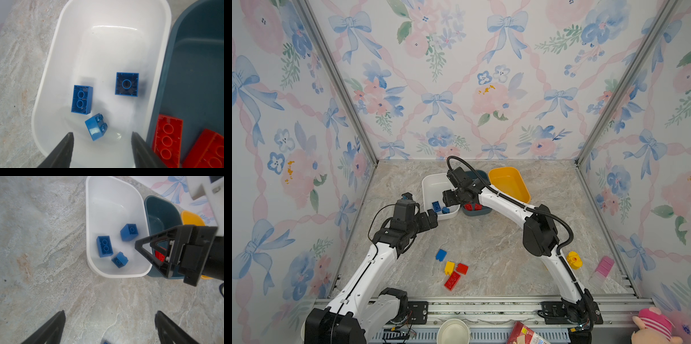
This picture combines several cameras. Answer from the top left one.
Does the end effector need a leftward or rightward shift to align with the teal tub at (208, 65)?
right
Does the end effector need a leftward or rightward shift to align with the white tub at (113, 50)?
right
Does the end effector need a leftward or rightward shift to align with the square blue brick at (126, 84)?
right
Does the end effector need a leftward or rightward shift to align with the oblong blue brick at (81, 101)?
left
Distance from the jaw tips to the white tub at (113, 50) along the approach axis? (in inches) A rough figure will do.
5 inches
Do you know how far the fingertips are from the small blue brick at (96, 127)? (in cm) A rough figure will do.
6 centimeters
